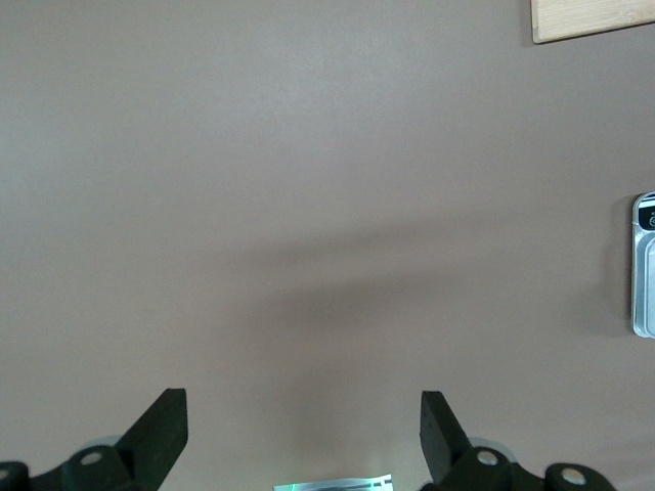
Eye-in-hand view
how far apart the spot at (530, 295) and the spot at (63, 276)
[cm] That's roughly 66.3 centimetres.
How far is the spot at (530, 295) from me, looking through this camera, in cm? Roughly 55.5 centimetres.
Depth-wise, the spot at (311, 355) or the spot at (366, 93): which comes first? The spot at (366, 93) is closer to the camera.
How far off is the spot at (333, 80) from whoever took this picture, in cm? I'd estimate 48.7 centimetres.
Report the point-to-point distance between the spot at (333, 80) and the spot at (311, 355). [cm] 37.9 centimetres
